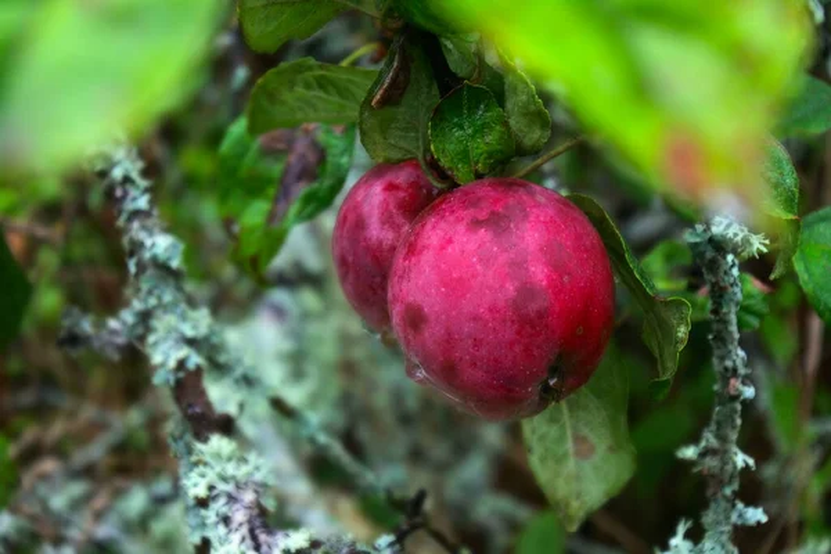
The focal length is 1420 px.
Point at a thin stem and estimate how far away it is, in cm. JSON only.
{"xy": [549, 157], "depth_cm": 41.1}
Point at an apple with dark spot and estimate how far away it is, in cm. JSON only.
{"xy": [503, 298], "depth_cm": 36.6}
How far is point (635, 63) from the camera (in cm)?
26.8
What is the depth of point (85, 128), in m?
0.253
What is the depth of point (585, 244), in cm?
37.9
